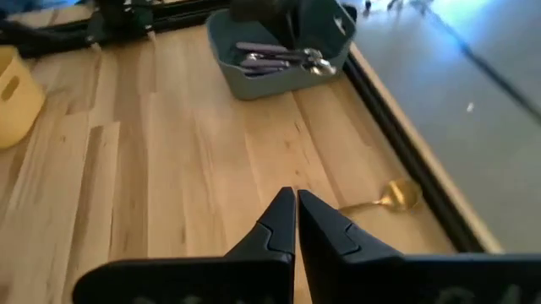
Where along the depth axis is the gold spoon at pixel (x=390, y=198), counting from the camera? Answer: Approx. 31.9cm.
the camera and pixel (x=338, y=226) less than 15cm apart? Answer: Yes.
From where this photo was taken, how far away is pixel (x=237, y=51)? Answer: Approx. 47.0cm.
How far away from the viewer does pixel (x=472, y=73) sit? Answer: Approx. 165.2cm.
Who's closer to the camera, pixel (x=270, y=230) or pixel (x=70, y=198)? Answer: Pixel (x=270, y=230).
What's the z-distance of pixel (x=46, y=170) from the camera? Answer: Approx. 37.2cm.
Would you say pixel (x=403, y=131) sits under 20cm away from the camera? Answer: No.
